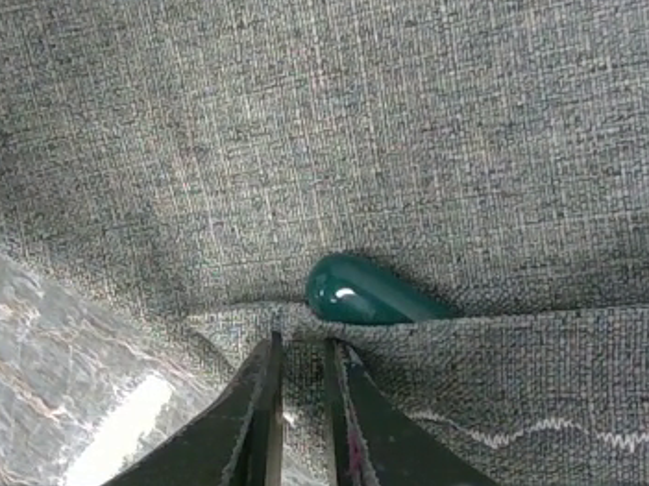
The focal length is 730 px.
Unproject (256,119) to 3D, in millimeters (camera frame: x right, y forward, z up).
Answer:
(-15, 155, 26)

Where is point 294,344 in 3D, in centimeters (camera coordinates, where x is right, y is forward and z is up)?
(-0.6, 15.4, -2.2)

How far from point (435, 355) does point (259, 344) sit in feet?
0.117

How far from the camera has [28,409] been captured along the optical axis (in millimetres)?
197

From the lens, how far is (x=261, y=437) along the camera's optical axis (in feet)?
0.364

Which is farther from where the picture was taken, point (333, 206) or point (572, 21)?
point (333, 206)

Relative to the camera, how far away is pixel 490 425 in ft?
0.437

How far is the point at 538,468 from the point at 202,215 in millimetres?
88

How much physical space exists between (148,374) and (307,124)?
0.076 meters

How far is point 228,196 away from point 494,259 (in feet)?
0.195

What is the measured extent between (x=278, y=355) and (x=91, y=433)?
0.251 ft

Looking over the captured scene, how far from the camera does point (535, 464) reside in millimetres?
131

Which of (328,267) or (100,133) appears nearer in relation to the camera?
(328,267)

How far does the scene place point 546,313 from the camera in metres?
0.133

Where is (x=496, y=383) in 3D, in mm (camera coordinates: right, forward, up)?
(32, 133, -26)

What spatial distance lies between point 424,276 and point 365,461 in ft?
0.203

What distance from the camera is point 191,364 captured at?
17.3cm

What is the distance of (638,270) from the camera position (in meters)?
0.131

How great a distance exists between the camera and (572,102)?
5.16 inches

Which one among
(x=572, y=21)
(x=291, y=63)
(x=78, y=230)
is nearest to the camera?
(x=572, y=21)

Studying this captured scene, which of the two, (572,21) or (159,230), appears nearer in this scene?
(572,21)

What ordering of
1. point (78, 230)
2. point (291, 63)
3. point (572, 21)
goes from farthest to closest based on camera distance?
point (78, 230) > point (291, 63) > point (572, 21)

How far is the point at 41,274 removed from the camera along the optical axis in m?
0.183
